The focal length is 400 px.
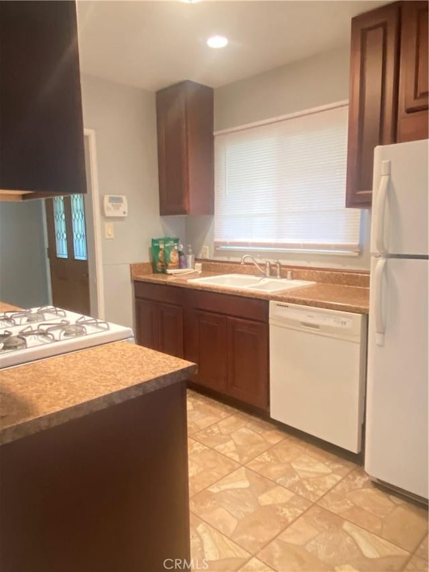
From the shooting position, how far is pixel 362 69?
2.26m

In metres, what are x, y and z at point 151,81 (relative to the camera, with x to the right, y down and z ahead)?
(-0.50, -1.61, 3.18)

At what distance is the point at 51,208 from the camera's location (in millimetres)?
4402

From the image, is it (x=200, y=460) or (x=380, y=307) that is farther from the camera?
(x=200, y=460)

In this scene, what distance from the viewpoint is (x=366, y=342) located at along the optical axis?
6.88ft

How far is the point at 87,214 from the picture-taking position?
3.25 metres

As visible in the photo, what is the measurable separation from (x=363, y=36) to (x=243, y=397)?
2288 millimetres

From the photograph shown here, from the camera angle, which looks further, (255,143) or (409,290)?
(255,143)

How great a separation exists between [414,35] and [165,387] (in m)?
2.11

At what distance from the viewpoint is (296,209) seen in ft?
9.82

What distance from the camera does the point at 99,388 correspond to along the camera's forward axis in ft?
3.30

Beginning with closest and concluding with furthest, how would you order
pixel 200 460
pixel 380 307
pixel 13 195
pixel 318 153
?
1. pixel 13 195
2. pixel 380 307
3. pixel 200 460
4. pixel 318 153

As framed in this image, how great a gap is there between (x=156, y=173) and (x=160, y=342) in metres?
1.49

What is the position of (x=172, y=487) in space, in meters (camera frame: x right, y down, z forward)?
(-0.13, 0.60, 1.21)

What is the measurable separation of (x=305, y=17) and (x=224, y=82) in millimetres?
1134

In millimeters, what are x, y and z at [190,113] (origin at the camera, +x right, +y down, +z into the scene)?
(-192, -1387, 3246)

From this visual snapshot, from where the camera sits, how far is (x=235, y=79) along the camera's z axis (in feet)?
10.4

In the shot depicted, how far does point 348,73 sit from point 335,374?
190cm

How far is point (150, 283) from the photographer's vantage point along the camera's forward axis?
3322 mm

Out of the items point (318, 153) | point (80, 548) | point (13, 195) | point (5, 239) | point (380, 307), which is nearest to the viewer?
point (80, 548)

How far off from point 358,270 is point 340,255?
17 centimetres

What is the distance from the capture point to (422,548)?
164 cm

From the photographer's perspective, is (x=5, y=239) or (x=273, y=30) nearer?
(x=273, y=30)
